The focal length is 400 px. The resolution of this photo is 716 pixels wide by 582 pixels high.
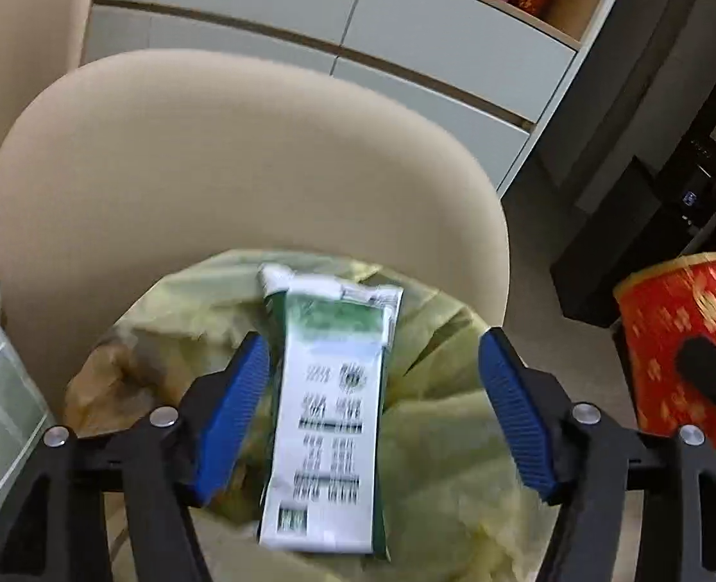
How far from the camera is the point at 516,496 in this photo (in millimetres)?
148

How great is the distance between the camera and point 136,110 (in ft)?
0.57

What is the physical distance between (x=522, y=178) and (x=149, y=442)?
2.64 m

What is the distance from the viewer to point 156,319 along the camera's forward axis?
0.17 meters

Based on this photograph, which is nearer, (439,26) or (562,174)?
(439,26)

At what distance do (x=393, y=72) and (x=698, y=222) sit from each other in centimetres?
137.3

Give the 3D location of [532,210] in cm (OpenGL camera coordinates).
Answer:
(101.2, 44.9, -209.3)

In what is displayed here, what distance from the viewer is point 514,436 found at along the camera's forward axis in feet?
0.28

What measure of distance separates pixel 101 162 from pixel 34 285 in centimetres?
9.6

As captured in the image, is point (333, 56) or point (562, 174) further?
point (562, 174)

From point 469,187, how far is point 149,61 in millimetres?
208

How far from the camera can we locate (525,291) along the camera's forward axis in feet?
5.22

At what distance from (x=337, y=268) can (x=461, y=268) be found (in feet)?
0.26

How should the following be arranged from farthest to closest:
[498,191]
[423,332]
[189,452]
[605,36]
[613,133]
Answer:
[613,133]
[605,36]
[498,191]
[423,332]
[189,452]

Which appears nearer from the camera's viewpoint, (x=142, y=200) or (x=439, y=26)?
(x=142, y=200)

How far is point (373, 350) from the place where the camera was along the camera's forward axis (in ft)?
0.69

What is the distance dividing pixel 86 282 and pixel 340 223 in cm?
16.8

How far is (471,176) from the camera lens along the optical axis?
0.764ft

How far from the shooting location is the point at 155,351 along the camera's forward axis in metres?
0.15

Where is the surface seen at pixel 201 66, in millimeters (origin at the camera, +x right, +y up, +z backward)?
(-89, 122, -181)

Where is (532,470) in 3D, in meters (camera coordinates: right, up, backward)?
(0.037, -0.040, -0.074)

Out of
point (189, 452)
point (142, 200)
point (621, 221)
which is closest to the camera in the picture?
point (189, 452)

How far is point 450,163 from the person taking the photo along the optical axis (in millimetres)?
227
